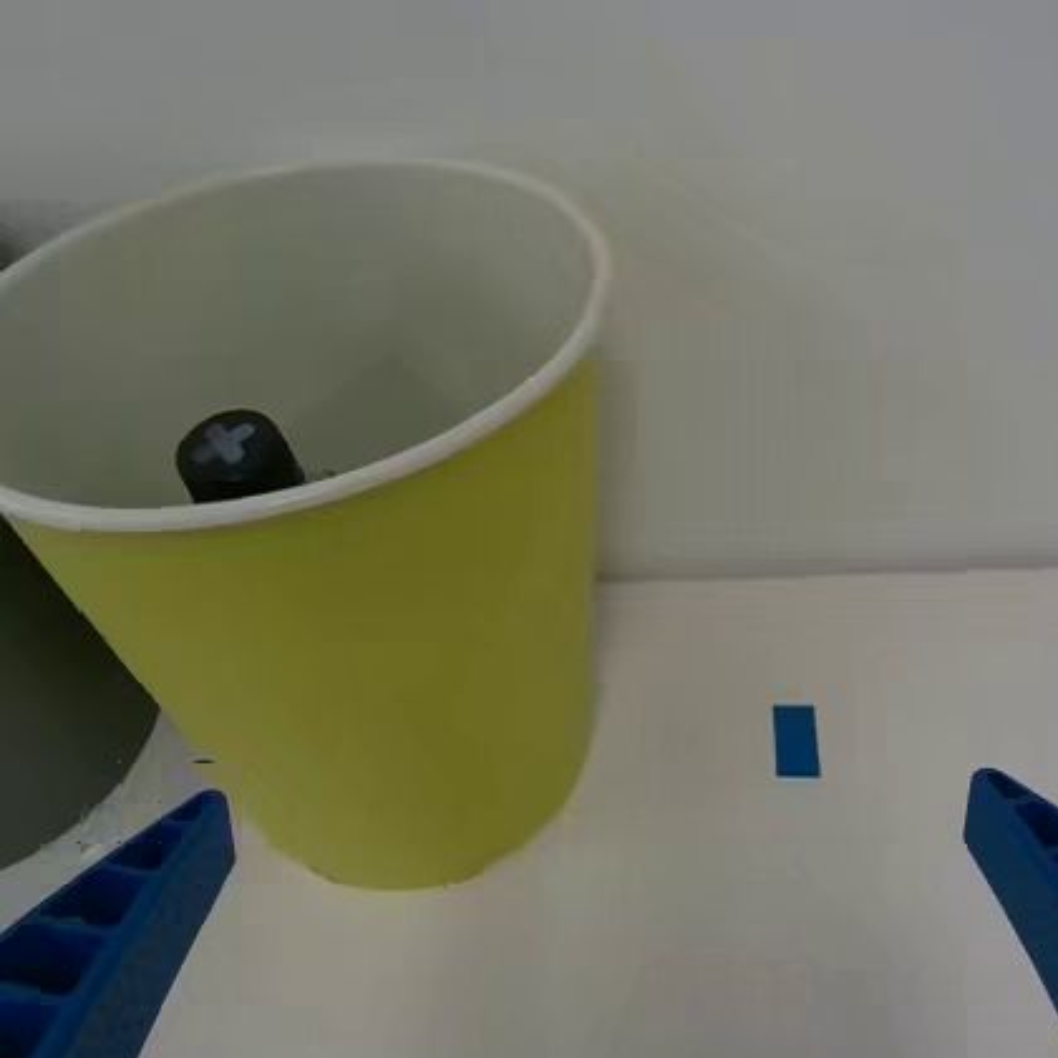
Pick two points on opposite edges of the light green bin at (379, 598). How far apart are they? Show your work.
Physical size ≈ 27.7 cm
Edge pixels: (306, 167), (306, 867)
Size in the image = 867 − 167 = 700 px
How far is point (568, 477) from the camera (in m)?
0.299
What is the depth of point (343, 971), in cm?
37.8
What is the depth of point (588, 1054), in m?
0.350
